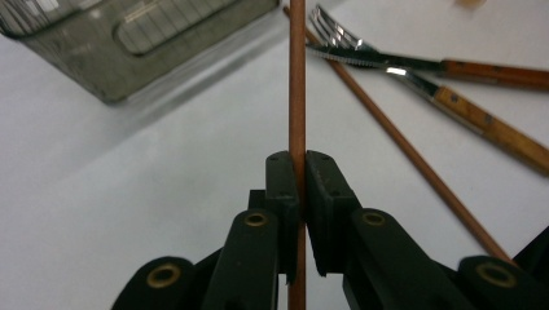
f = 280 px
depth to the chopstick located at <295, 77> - 8.9 cm
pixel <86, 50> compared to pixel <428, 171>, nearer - Pixel <86, 50>
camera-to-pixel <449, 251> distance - 18.1 cm
